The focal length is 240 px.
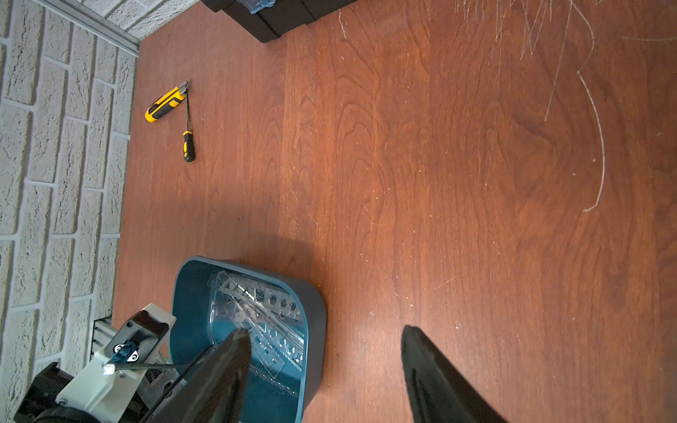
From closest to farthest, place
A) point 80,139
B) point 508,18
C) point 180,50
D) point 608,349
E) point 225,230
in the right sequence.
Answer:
point 608,349 → point 508,18 → point 225,230 → point 180,50 → point 80,139

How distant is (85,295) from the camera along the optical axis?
0.598m

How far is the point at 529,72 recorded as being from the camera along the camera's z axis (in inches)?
8.93

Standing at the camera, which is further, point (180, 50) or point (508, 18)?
point (180, 50)

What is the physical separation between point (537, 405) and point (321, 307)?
21.4 cm

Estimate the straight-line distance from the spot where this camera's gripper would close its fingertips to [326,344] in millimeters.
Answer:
234

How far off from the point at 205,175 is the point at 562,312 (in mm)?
515

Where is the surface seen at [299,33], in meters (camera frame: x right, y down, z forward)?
(-0.046, -0.252, 0.365)

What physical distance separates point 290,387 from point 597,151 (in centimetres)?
40.5

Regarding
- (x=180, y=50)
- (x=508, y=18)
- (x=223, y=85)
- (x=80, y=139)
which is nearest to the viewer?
(x=508, y=18)

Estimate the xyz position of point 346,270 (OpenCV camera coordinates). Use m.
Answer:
(0.021, 0.073, 0.297)

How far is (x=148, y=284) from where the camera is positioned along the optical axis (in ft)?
1.658

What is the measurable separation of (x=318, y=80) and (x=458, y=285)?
302 millimetres

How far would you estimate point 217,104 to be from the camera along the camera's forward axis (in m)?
0.446

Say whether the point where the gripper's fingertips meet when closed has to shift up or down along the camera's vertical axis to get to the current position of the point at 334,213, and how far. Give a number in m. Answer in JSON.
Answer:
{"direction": "up", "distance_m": 0.044}

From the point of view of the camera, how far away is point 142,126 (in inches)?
22.79

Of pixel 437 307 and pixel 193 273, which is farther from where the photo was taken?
pixel 193 273

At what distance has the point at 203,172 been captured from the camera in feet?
1.464

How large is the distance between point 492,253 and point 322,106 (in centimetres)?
26.3

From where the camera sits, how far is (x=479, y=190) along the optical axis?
23.8 centimetres

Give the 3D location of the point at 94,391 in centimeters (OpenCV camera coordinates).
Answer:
(-20.4, 14.9, 20.6)

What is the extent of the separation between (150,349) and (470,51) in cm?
42.8

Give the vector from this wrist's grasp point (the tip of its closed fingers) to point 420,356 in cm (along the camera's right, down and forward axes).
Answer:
(3.2, -0.1, -1.0)

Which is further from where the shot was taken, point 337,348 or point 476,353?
point 337,348

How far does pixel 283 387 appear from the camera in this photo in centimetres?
32.2

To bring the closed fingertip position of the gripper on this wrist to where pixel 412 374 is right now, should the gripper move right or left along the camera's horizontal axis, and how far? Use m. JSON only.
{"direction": "right", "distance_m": 0.031}

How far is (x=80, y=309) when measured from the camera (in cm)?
59.1
